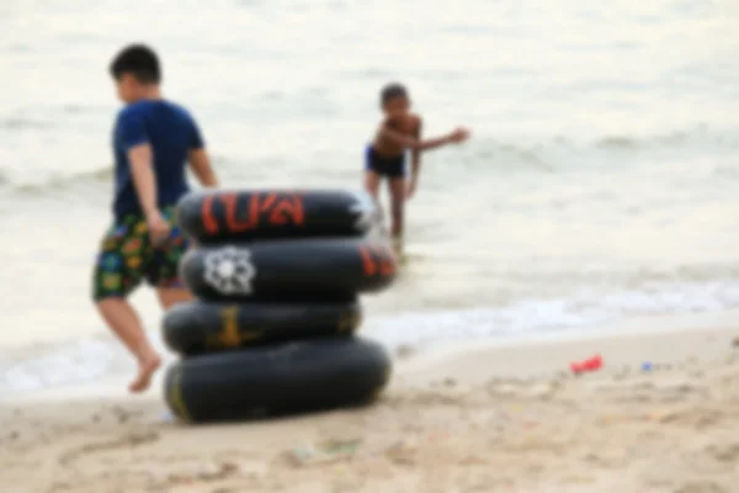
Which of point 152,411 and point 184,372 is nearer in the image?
point 184,372

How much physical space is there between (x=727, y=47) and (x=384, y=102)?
1648 inches

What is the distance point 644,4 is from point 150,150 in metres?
63.8

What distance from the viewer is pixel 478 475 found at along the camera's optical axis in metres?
8.40

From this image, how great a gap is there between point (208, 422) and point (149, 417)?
1347mm

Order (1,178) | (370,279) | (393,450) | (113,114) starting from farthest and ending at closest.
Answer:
(113,114) → (1,178) → (370,279) → (393,450)

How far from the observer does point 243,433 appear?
33.9 ft

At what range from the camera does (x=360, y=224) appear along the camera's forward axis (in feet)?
36.8

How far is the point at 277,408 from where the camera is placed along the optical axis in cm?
1072

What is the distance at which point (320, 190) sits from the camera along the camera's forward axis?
1103cm

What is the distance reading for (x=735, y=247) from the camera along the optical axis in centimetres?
2319

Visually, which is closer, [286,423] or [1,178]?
[286,423]

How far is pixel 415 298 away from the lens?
19.4 meters

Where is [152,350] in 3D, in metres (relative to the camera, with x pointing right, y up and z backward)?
(-1.01, -0.48, -12.04)

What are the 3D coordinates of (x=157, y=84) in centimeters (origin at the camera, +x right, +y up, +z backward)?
(-99, 75, -1208)

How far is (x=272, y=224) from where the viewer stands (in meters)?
10.9

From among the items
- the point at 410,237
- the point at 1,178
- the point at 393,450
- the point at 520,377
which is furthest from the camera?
the point at 1,178

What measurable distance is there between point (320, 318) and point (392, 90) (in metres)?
12.0

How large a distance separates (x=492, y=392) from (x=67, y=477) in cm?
301

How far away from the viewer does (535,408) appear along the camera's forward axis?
1067 cm

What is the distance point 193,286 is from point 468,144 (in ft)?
93.3

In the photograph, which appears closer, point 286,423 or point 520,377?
point 286,423

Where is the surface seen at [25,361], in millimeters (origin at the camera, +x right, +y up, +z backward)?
(-2096, -701, -15781)
